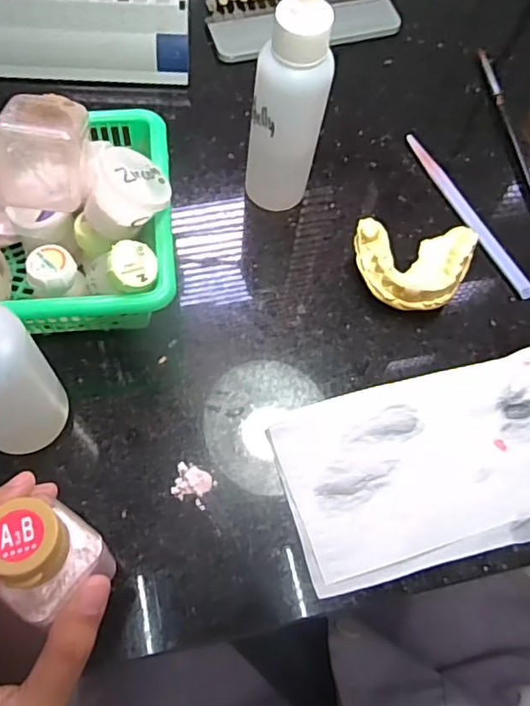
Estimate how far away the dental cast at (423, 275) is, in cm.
34.2
